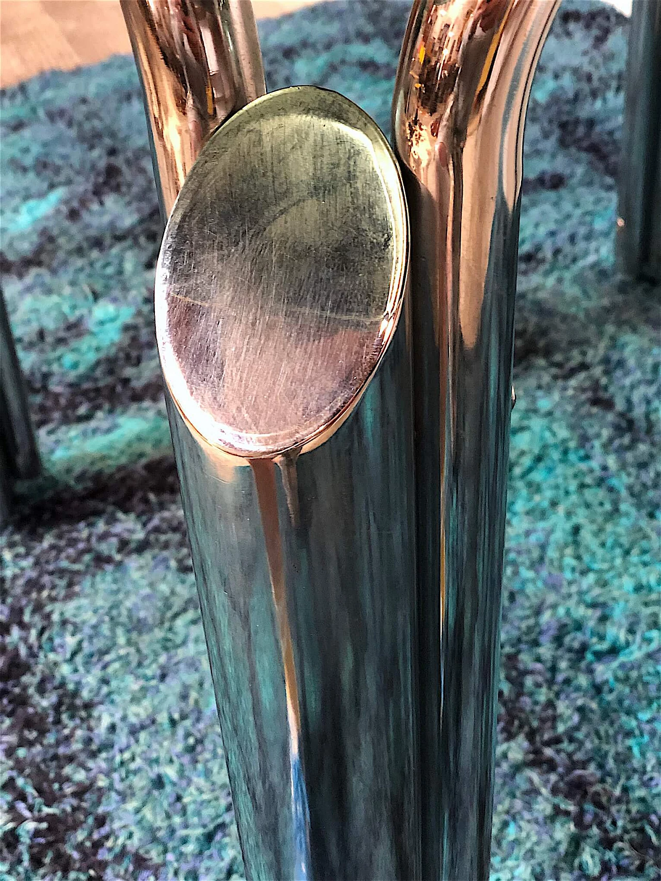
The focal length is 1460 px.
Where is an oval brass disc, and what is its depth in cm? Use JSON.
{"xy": [280, 271], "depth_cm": 28.7}
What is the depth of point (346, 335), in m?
0.28
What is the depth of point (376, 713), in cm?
32.5
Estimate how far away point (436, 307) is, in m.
0.30
